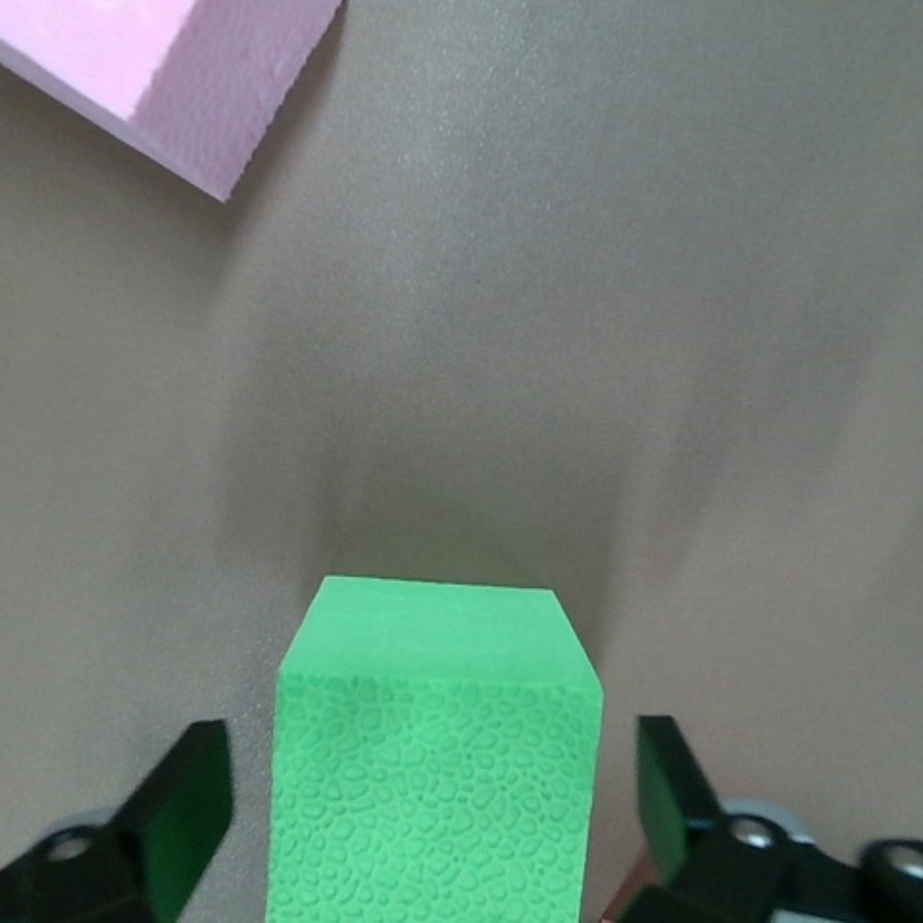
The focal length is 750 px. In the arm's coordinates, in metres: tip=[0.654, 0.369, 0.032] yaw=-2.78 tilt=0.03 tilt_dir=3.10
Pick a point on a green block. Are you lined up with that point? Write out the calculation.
Green block: pixel (437, 752)
Where the gripper would land: (434, 735)
Error right in the image ≈ 0.000 m
Error up in the image ≈ 0.009 m, after correcting for the viewing angle (in raw pixels, the point is below the landing spot)
Image right, in the arm's axes = (cos(yaw), sin(yaw)) = (cos(-2.78), sin(-2.78)) = (-0.935, -0.354)
Image up, in the arm's axes = (-sin(yaw), cos(yaw)) = (0.354, -0.935)
Move = error right · image right + error up · image up = 0.000 · (-0.935, -0.354) + 0.009 · (0.354, -0.935) = (0.003, -0.008) m
Goal = tip + move = (0.654, 0.369) + (0.003, -0.008) = (0.657, 0.361) m
Distance to move = √(0.003² + (-0.008)²) = 0.009 m
Lined up (within 0.02 m)? 0.009 < 0.02, so yes
